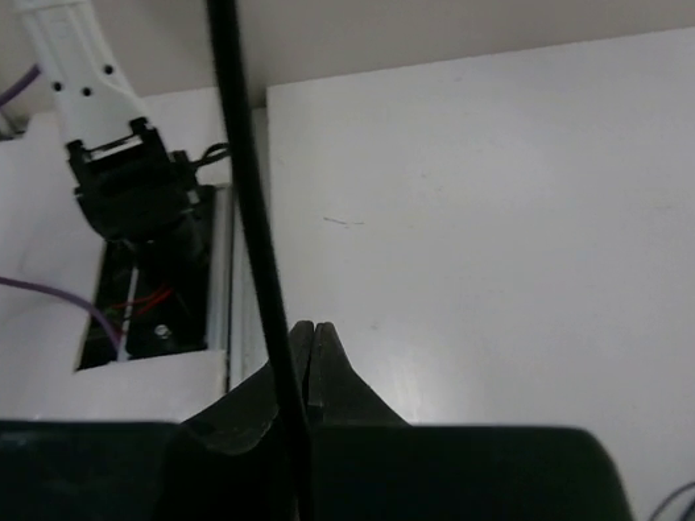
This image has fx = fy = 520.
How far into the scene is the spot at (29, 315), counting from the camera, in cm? 46.4 cm
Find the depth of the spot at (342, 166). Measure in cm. 56.1 cm
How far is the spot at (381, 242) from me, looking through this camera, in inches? 19.2 in
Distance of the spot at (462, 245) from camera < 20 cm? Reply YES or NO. NO
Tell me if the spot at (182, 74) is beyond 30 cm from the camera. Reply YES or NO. YES
